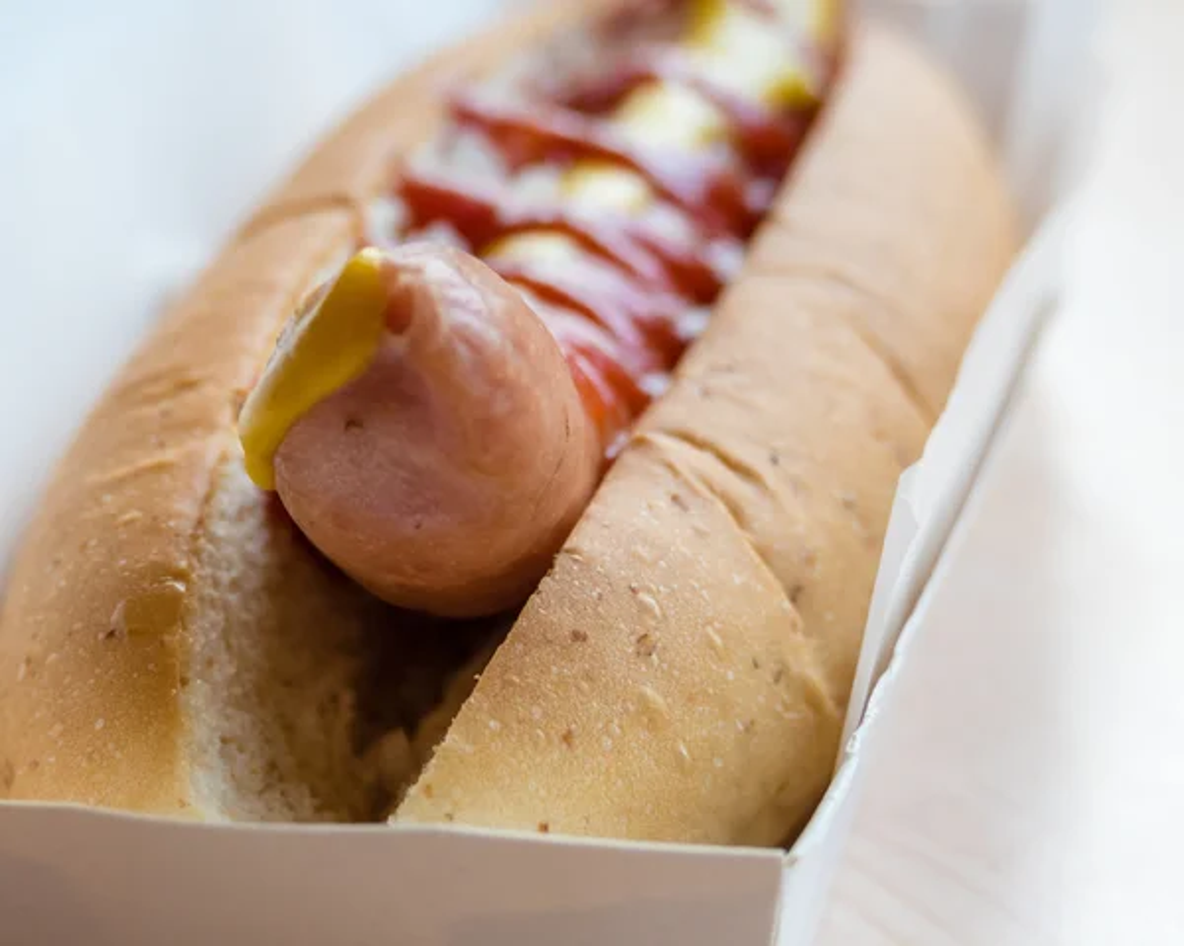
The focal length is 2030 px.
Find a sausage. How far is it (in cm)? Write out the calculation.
Location: (439, 439)
Edge pixels: (435, 245), (443, 613)
Size in the image = √((443 - 435)² + (613 - 245)²) = 368 px
True size ≈ 3.2 cm
Distance from the camera = focal length · true size / size in the image = 2030 · 3.2 / 368 = 17.7 cm
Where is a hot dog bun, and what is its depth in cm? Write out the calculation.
Location: (750, 504)
Edge pixels: (579, 830), (958, 95)
Size in the image = √((958 - 579)² + (830 - 95)²) = 827 px
True size ≈ 8.3 cm
Distance from the camera = focal length · true size / size in the image = 2030 · 8.3 / 827 = 20.4 cm
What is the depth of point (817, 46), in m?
0.299
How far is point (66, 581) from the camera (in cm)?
20.0
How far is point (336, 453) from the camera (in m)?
0.174
